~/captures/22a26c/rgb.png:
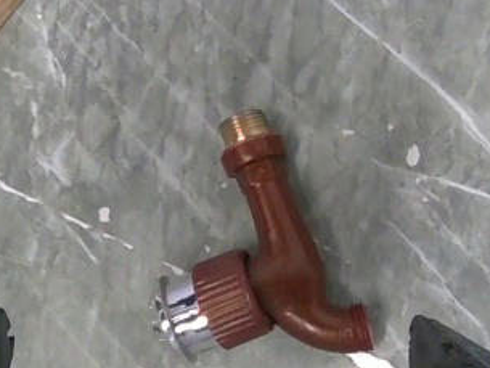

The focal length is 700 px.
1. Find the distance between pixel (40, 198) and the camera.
13.3 in
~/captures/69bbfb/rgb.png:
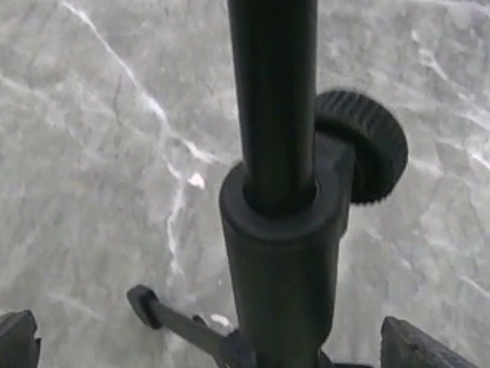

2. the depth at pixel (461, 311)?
10.6 in
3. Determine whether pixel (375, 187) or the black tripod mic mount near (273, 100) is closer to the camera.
The black tripod mic mount near (273, 100)
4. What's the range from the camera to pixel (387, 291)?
10.9 in
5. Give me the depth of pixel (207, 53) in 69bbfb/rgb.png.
15.0 in
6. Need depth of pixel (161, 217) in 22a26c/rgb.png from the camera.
12.5 in
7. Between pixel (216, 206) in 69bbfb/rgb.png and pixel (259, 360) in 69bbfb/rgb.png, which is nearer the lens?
Pixel (259, 360) in 69bbfb/rgb.png
